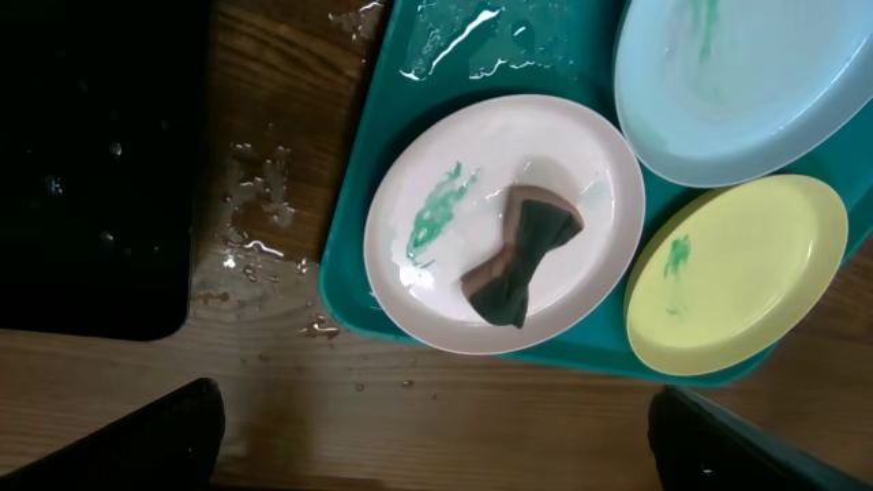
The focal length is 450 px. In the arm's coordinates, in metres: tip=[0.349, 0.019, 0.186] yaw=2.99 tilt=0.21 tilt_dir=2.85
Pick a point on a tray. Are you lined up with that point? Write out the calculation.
Tray: pixel (471, 52)
Where the gripper would land: (371, 155)
Offset right in the picture ≈ 0.057 m
Offset up in the picture ≈ 0.055 m
Picture right, in the arm's axes = (cos(yaw), sin(yaw)) = (cos(2.99), sin(2.99)) = (-0.989, 0.151)
Picture up, in the arm's axes = (-sin(yaw), cos(yaw)) = (-0.151, -0.989)
Move = offset right × picture right + offset up × picture up = 0.057 × (-0.989, 0.151) + 0.055 × (-0.151, -0.989) = (-0.065, -0.046) m
Goal = tip + move = (0.349, 0.019) + (-0.065, -0.046) = (0.284, -0.027) m
Distance to move = √((-0.065)² + (-0.046)²) = 0.080 m
Lined up (within 0.02 m)? 0.080 ≥ 0.02, so no
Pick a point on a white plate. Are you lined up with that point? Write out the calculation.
White plate: pixel (535, 141)
Where the gripper would land: (371, 155)
Offset right in the picture ≈ 0.100 m
Offset up in the picture ≈ 0.005 m
Picture right, in the arm's axes = (cos(yaw), sin(yaw)) = (cos(2.99), sin(2.99)) = (-0.989, 0.151)
Picture up, in the arm's axes = (-sin(yaw), cos(yaw)) = (-0.151, -0.989)
Move = offset right × picture right + offset up × picture up = 0.100 × (-0.989, 0.151) + 0.005 × (-0.151, -0.989) = (-0.100, 0.010) m
Goal = tip + move = (0.349, 0.019) + (-0.100, 0.010) = (0.249, 0.029) m
Distance to move = √((-0.100)² + 0.010²) = 0.100 m
Lined up (within 0.02 m)? 0.100 ≥ 0.02, so no
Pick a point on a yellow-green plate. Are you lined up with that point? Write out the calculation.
Yellow-green plate: pixel (734, 268)
Where the gripper would land: (371, 155)
Offset right in the picture ≈ 0.292 m
Offset up in the picture ≈ -0.107 m
Picture right, in the arm's axes = (cos(yaw), sin(yaw)) = (cos(2.99), sin(2.99)) = (-0.989, 0.151)
Picture up, in the arm's axes = (-sin(yaw), cos(yaw)) = (-0.151, -0.989)
Move = offset right × picture right + offset up × picture up = 0.292 × (-0.989, 0.151) + (-0.107) × (-0.151, -0.989) = (-0.273, 0.150) m
Goal = tip + move = (0.349, 0.019) + (-0.273, 0.150) = (0.076, 0.169) m
Distance to move = √((-0.273)² + 0.150²) = 0.311 m
Lined up (within 0.02 m)? 0.311 ≥ 0.02, so no
